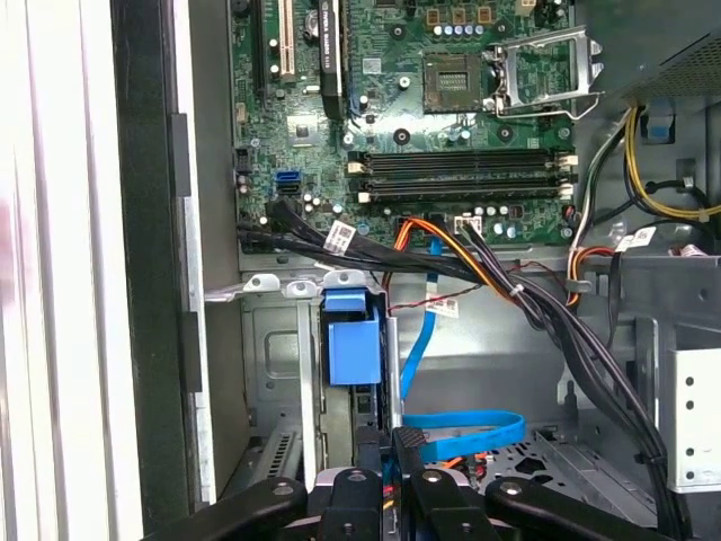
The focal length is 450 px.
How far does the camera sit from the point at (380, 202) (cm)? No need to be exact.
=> 32
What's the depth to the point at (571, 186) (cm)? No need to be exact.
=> 31
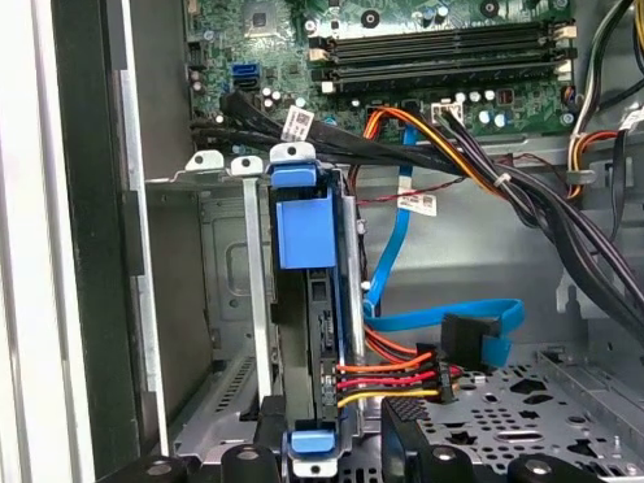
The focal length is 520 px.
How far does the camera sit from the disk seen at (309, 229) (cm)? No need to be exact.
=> 20
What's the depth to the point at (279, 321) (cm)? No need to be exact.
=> 21
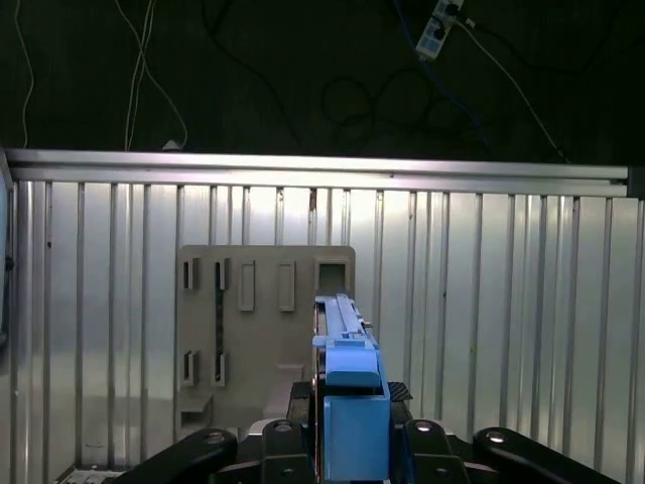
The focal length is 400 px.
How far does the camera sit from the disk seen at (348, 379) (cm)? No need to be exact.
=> 13
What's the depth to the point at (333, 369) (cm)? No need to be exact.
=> 13
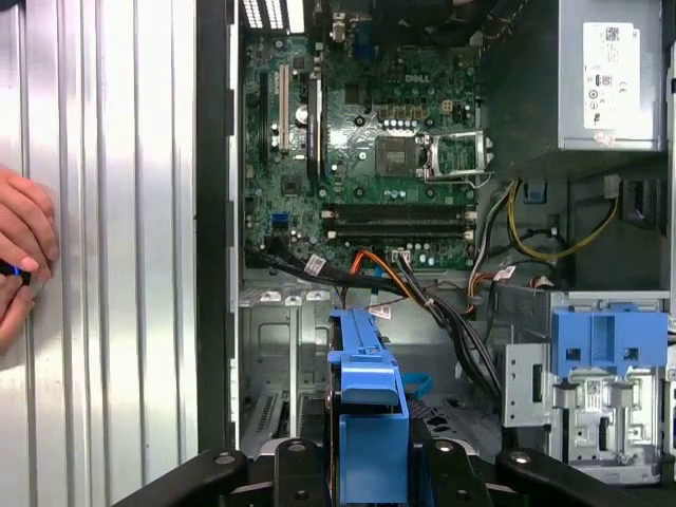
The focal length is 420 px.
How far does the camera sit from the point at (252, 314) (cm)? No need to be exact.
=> 46
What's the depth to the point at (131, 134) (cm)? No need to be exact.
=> 45
